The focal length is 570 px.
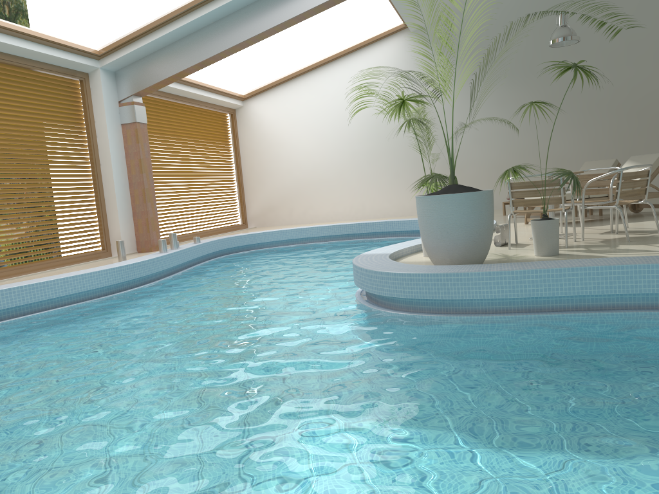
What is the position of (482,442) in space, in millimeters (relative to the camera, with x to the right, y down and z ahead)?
(589, 756, 2200)

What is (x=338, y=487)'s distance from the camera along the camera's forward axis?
1.97 metres

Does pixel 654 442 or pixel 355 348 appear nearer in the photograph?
pixel 654 442

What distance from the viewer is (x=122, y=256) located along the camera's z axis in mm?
8247

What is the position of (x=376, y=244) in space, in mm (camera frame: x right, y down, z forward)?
(834, -40, 10059)

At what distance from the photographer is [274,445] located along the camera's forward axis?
7.70 feet

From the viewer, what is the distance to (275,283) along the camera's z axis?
21.8ft

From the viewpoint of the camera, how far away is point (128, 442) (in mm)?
2508

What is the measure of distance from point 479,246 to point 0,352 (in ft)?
12.8

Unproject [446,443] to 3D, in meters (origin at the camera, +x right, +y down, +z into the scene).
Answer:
(0.46, 0.77, 2.22)

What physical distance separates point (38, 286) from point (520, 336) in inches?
196

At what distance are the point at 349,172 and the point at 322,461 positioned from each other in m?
11.8

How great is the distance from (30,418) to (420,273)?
272cm

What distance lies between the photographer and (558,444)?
213cm

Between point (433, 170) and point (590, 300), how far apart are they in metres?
9.29

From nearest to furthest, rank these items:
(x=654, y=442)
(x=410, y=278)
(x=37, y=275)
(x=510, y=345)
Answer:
(x=654, y=442) → (x=510, y=345) → (x=410, y=278) → (x=37, y=275)

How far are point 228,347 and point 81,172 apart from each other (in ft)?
21.7

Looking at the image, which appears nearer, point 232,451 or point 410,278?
point 232,451

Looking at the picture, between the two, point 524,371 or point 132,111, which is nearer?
point 524,371

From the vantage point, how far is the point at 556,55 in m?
12.1

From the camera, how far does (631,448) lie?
206 centimetres

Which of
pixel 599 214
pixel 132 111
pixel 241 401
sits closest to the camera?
pixel 241 401

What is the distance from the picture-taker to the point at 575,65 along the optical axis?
15.5 feet
